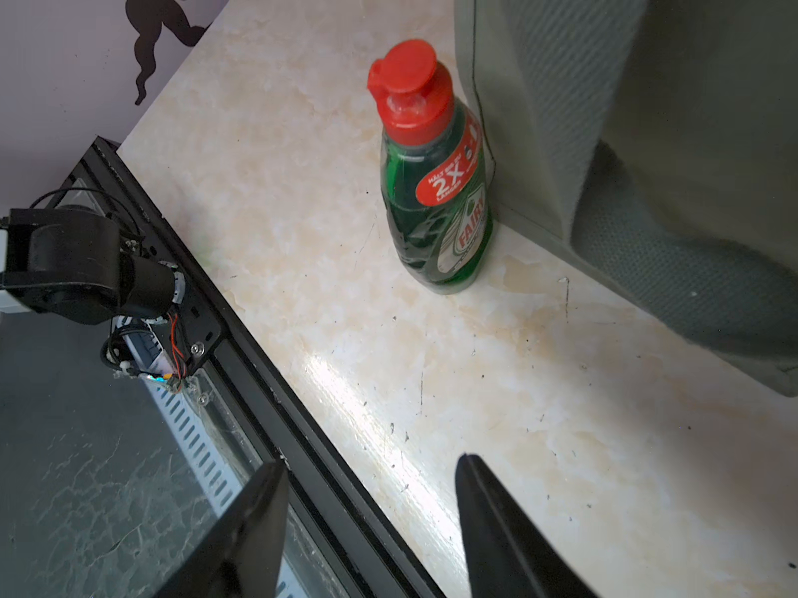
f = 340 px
Relative to the gripper, the red cap is on the right.
The axial distance from the jaws to the red cap is 7.8 cm.
According to the wrist camera, the red cap sits relative to the claw's center line at 9.6 cm up.
